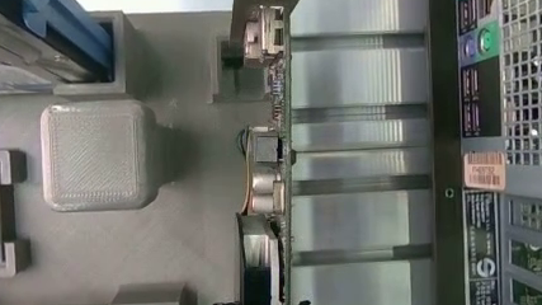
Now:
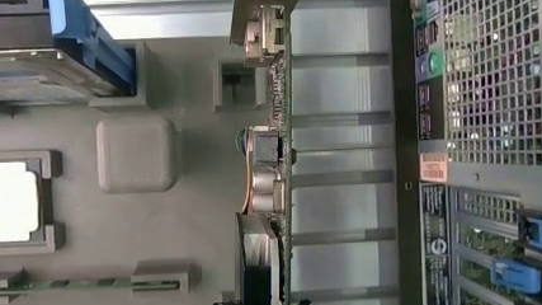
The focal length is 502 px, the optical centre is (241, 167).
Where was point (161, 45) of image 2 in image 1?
[148, 21]
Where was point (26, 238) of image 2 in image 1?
out of view
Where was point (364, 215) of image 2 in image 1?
[393, 228]
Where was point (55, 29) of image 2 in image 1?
out of view
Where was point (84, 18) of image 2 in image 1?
out of view
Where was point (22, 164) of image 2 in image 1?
out of view
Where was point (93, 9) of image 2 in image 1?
out of view
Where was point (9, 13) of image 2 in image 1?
out of view
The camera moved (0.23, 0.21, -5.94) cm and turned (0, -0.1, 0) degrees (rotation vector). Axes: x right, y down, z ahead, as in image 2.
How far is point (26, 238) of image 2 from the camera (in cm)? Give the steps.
In image 1: out of view, so can't triangulate
Depth by eye: about 31.4 cm
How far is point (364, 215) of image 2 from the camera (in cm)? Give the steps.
In image 1: (393, 228)
Lens distortion: small
Without the rotation = (393, 228) rotated by (0, 0.1, 0) degrees = (394, 228)
Parallax in x = 394 - 364 = 30 px
Pixels from centre = 394 - 241 = 153 px
Depth = (focal length * move right - pixels from centre * move ahead) / parallax = (502 * 0.23 - 153 * (-5.94)) / 30 = (115.46 - (-908.82)) / 30 = 1024.28 / 30 = 34.1 cm
